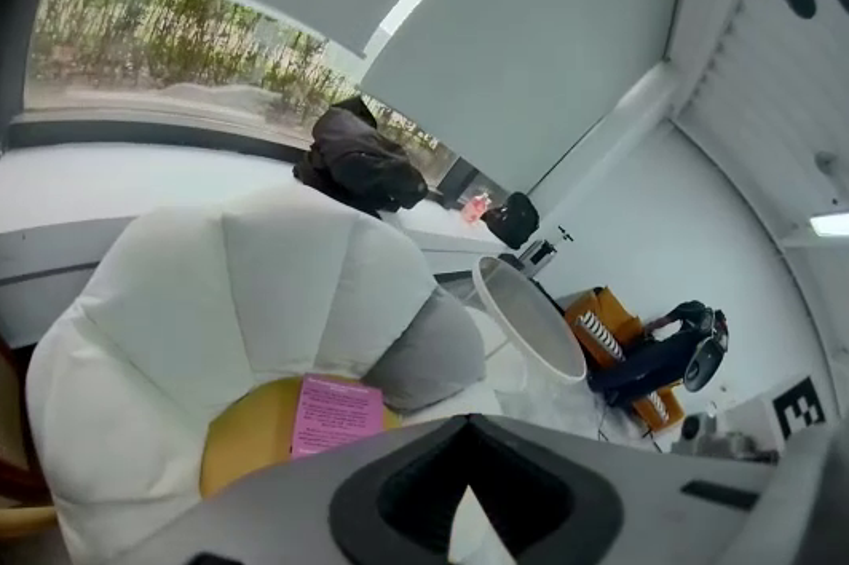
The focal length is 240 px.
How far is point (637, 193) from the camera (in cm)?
229.8
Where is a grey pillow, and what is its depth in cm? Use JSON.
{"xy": [436, 358], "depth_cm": 55.7}
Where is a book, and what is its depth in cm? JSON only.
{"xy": [337, 412], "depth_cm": 39.1}
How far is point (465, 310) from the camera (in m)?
0.639
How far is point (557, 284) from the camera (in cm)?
287.0
